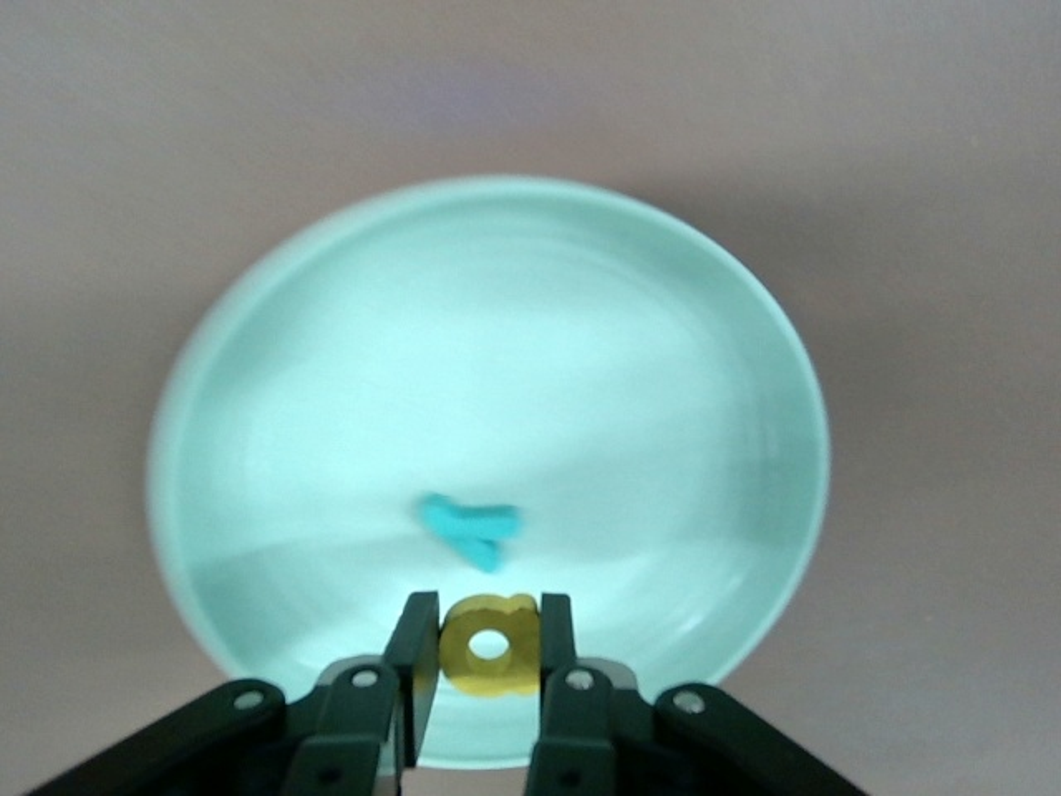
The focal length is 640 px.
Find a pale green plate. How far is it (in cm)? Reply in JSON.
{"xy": [332, 334], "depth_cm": 18.3}
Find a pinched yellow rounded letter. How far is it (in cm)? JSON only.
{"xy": [486, 645], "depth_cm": 15.9}
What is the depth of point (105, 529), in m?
0.206
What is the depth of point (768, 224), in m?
0.196
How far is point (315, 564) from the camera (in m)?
0.210
